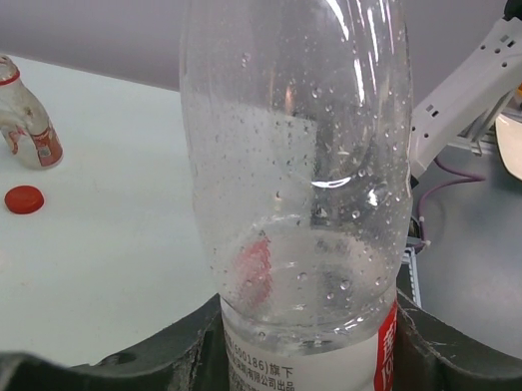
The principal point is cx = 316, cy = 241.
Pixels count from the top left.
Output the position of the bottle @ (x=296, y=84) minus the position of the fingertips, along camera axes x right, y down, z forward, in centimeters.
(-0.2, -4.9, -7.2)

